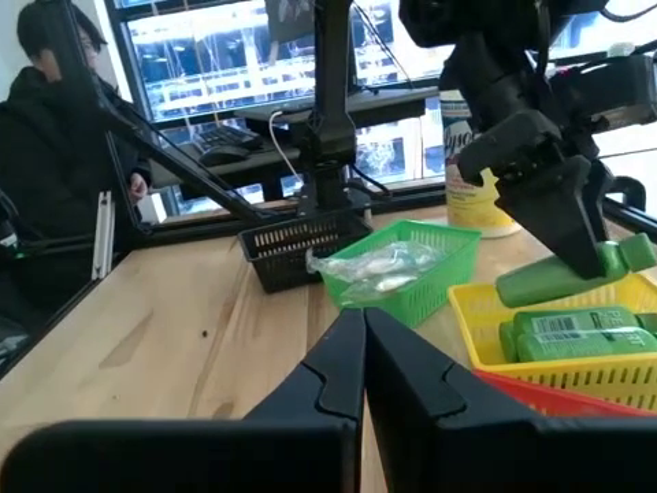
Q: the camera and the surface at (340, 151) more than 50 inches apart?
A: no
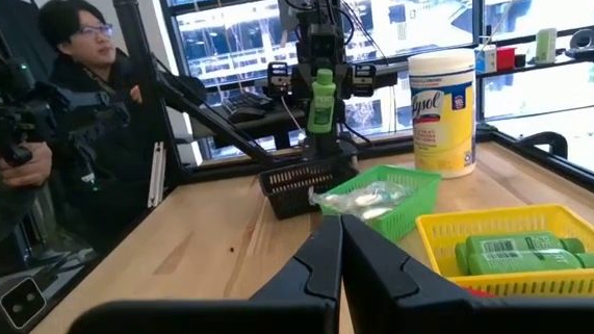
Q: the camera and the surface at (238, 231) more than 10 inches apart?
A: yes
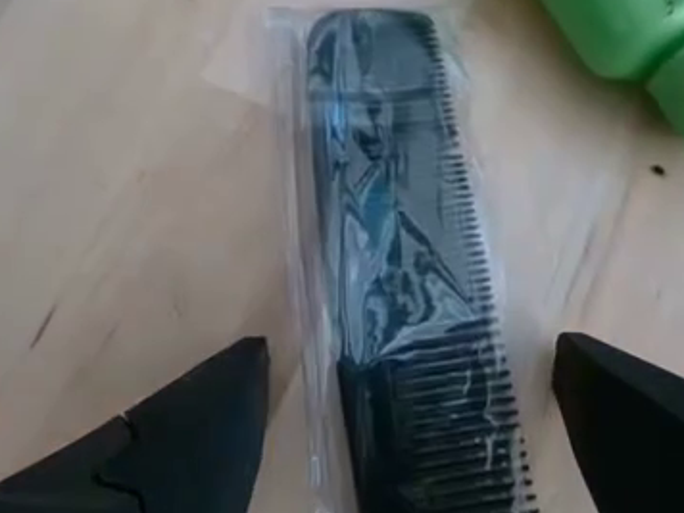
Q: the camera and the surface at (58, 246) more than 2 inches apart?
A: yes
